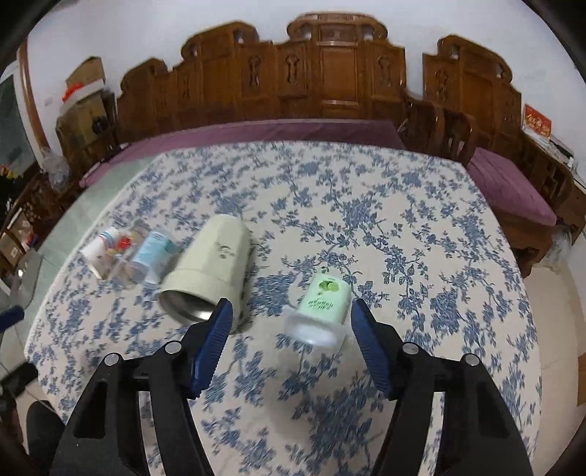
[request] From this vantage point, how far off is the surface at (246, 200) in cm? Number only.
[reply] 41.7
[request] is the camera less than 30 centimetres away from the green yogurt cup near (319, 311)
Answer yes or no.
[reply] yes
[request] Give the depth of the surface at (172, 322) relative to the camera. Answer in cm. Number only.
[reply] 25.7
[request] need distance the green yogurt cup near (319, 311) to the surface at (246, 200)
Answer in cm. Number only.
[reply] 28.5
